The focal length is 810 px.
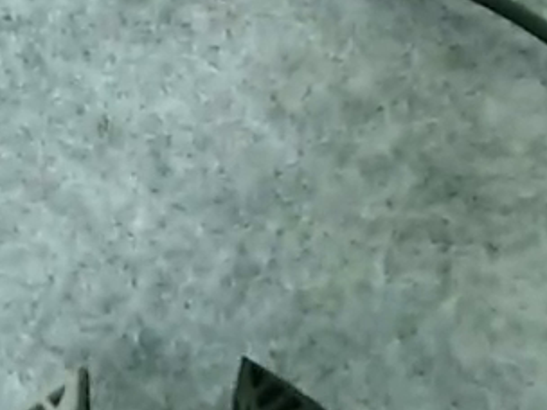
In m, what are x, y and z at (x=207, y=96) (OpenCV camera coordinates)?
(-0.012, -0.020, 0.146)

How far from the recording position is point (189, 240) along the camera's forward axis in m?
0.143

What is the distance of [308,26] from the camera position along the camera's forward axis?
15.2cm

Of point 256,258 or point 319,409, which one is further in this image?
point 256,258

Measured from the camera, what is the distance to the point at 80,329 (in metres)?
0.137

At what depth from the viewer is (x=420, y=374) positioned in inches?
5.86

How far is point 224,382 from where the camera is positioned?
141 mm

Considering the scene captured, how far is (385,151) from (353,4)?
28mm

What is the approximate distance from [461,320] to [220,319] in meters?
0.044

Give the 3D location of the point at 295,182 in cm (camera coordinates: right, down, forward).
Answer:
(0.4, -0.4, 14.8)

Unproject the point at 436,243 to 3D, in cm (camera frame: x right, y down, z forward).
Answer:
(2.9, 0.7, 15.2)

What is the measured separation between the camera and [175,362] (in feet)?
0.459

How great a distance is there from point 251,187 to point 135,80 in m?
0.028

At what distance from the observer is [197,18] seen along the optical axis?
148mm

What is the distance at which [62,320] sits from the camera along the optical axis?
137 millimetres

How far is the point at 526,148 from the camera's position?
0.159 metres

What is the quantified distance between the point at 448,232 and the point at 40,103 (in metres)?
0.077

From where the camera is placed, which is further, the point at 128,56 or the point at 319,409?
the point at 128,56

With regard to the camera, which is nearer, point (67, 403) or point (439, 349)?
point (67, 403)

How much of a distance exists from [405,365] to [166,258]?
47 millimetres

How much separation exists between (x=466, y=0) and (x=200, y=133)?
2.22 inches
